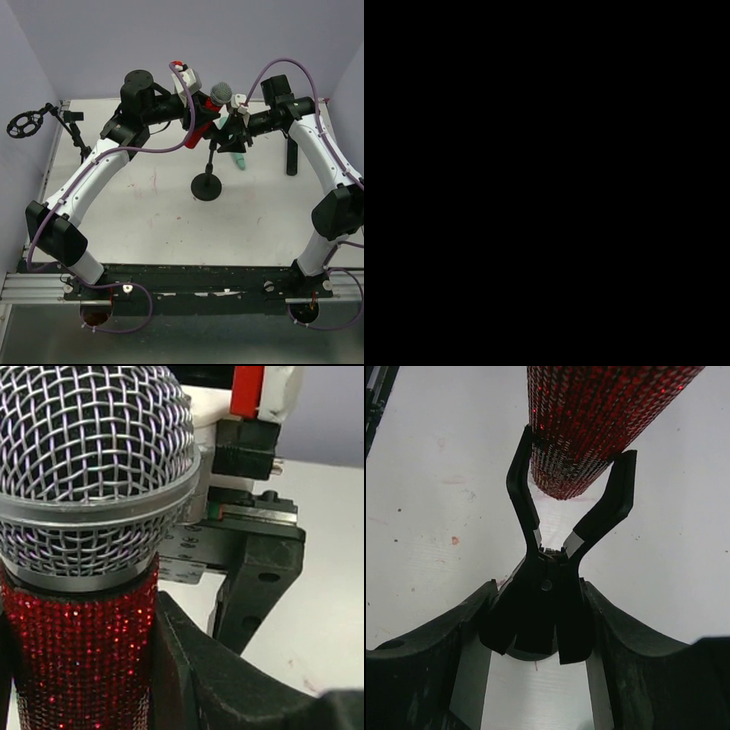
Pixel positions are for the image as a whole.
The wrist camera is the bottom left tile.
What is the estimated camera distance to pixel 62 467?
0.08m

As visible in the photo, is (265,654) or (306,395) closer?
(265,654)

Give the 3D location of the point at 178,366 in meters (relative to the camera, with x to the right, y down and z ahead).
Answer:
(-0.002, -0.083, 0.228)

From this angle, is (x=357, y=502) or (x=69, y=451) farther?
(x=357, y=502)

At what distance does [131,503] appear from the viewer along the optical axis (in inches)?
3.46

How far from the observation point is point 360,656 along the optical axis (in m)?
0.57

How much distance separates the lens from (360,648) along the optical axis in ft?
1.89

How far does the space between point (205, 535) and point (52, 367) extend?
0.388 ft

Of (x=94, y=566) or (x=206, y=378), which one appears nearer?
(x=94, y=566)

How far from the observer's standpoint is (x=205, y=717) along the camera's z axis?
69 mm

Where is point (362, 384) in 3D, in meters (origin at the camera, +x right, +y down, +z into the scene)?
(0.237, -0.219, 0.701)

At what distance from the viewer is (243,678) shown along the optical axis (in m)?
0.09

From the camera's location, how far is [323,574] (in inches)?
25.01

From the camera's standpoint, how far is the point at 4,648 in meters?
0.12

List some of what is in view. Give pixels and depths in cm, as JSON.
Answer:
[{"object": "red glitter microphone", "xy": [84, 713], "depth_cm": 12.0}]

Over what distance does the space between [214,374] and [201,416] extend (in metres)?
0.10
